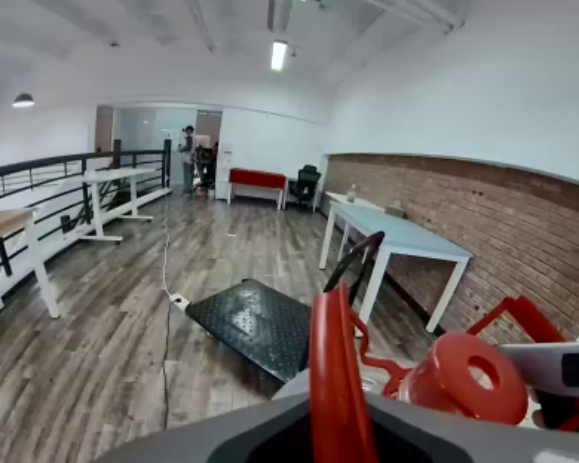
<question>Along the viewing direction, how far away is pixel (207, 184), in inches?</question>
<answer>approx. 234.1 inches</answer>
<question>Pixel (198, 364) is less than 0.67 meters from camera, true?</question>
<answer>no</answer>
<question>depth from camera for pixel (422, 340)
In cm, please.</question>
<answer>approx. 139.0 centimeters</answer>
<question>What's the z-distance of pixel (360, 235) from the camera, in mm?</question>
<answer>approx. 3218 millimeters</answer>
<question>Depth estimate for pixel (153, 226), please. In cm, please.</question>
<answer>approx. 307.7 centimeters</answer>
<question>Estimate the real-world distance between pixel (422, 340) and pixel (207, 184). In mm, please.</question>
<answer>approx. 5934 millimeters</answer>
